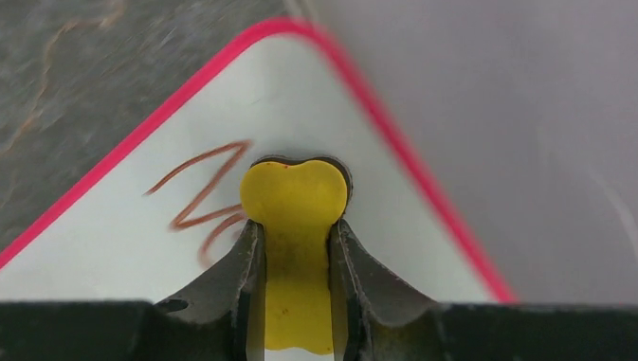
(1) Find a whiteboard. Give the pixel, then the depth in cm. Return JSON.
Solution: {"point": [115, 246], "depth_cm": 17.4}
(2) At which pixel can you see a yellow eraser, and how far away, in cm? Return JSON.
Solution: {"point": [295, 194], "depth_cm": 13.4}
